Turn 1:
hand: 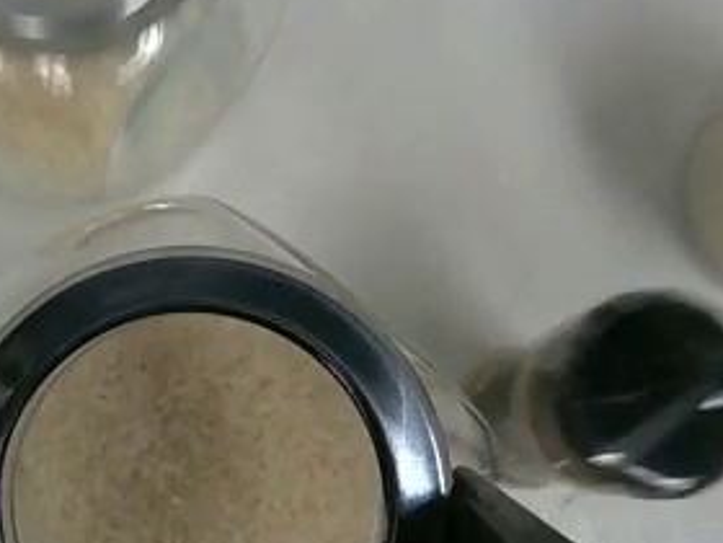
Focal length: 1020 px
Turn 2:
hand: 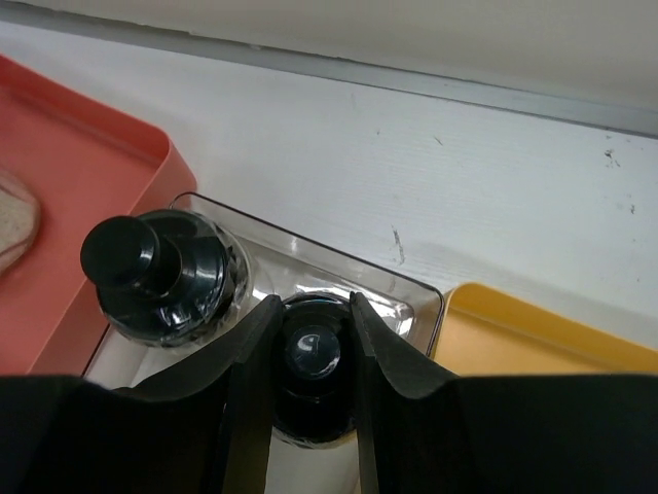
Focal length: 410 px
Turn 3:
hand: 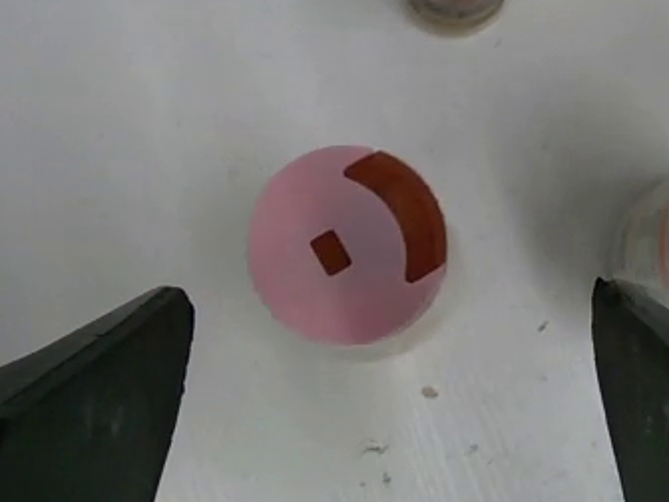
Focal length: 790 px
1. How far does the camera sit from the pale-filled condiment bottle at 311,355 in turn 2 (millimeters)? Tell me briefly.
The depth is 118 mm.
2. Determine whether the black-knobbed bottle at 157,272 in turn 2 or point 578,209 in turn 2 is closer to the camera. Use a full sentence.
It looks like the black-knobbed bottle at 157,272 in turn 2 is nearer.
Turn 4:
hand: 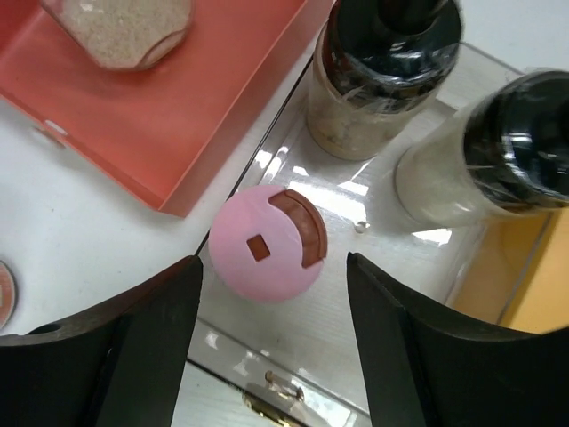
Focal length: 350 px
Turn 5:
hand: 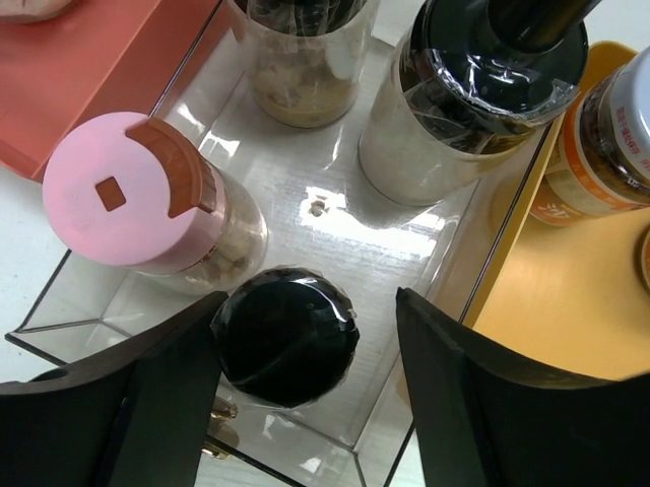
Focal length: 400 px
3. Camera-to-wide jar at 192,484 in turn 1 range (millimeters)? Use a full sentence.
The camera is 133 mm from the wide jar at 192,484 in turn 1.
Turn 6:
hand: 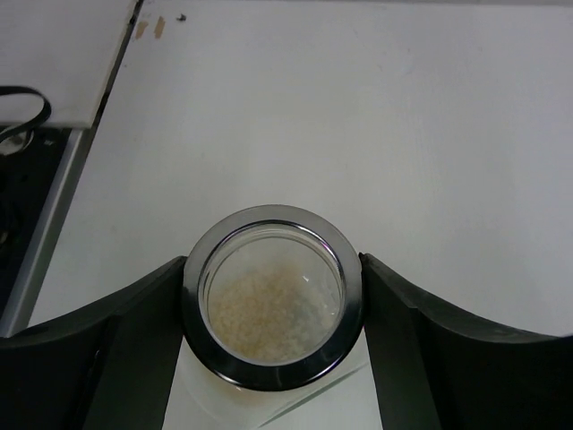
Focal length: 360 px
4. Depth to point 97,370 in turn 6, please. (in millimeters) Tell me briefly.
75 mm, roughly.
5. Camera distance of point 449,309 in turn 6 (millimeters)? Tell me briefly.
About 88 mm from the camera.
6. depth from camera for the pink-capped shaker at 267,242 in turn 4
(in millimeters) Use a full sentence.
The camera is 135 mm from the pink-capped shaker at 267,242 in turn 4.
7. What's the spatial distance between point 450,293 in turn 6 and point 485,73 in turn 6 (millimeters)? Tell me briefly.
~207 mm
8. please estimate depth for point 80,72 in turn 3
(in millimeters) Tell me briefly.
Estimated at 299 mm.
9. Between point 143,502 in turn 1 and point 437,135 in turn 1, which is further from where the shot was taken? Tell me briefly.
Point 437,135 in turn 1 is farther.
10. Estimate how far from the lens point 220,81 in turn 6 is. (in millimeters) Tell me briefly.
Around 314 mm.
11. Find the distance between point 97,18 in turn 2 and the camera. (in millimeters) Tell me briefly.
337 mm or so.
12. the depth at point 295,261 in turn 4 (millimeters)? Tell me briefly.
Close to 135 mm.
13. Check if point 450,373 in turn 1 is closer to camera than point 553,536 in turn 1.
No.
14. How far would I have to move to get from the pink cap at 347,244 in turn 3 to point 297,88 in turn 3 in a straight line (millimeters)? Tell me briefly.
About 129 mm, straight-line.
